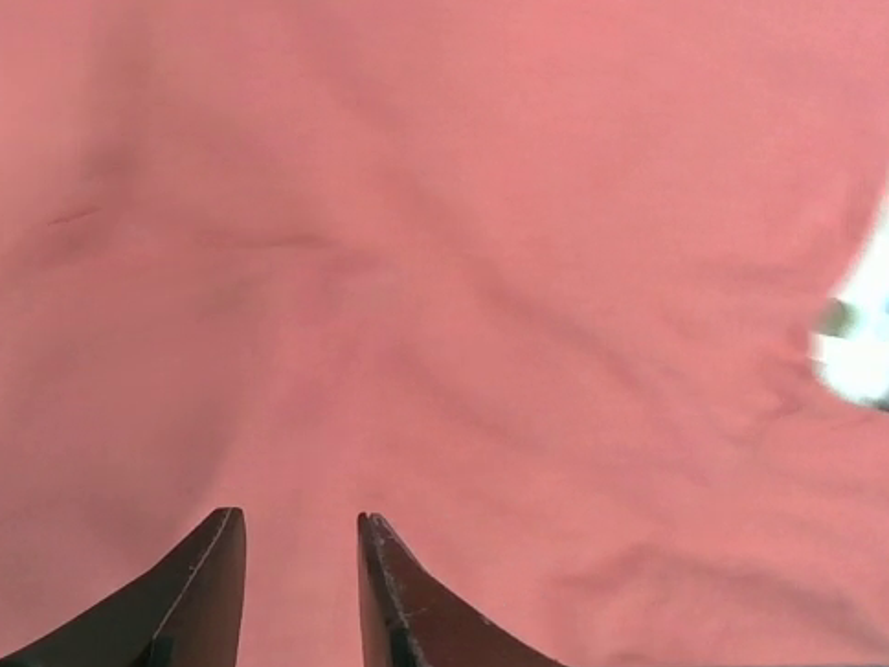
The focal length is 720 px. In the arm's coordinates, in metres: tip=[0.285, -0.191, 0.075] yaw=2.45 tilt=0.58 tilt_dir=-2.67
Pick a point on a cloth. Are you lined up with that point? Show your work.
Cloth: at (456, 248)
Spot straight below the gripper: (250, 423)
Offset right in the picture: about 0.062 m
Offset up in the picture: about 0.049 m
Picture right, in the arm's axes = (cos(yaw), sin(yaw)) = (cos(2.45), sin(2.45)) = (-0.770, 0.638)
Picture up, in the arm's axes = (-sin(yaw), cos(yaw)) = (-0.638, -0.770)
Move = offset right * picture right + offset up * picture up = 0.062 * (-0.770, 0.638) + 0.049 * (-0.638, -0.770) = (-0.079, 0.002) m
Target = tip + move = (0.285, -0.191) + (-0.079, 0.002) = (0.206, -0.189) m
Distance to move = sqrt((-0.079)^2 + 0.002^2) = 0.079 m
Lined up (within 0.02 m)? 0.079 >= 0.02, so no
